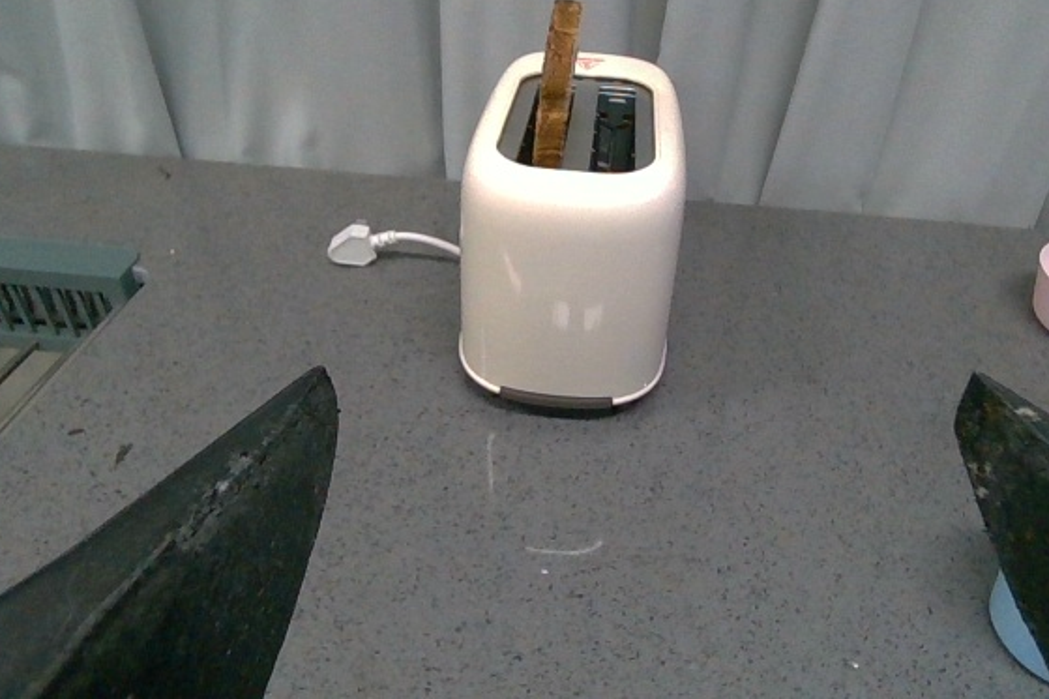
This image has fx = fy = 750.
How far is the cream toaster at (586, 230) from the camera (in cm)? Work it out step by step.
Real span ≈ 12.2 cm
Opposite edges: (461, 229), (678, 231)
Span in the image = √((678 - 461)² + (231 - 229)²) = 217 px
Distance from the camera = focal length · real span / span in the image = 750 · 12.2 / 217 = 42.2 cm
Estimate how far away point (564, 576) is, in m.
0.387
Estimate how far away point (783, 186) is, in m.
0.704
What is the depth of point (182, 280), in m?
0.581
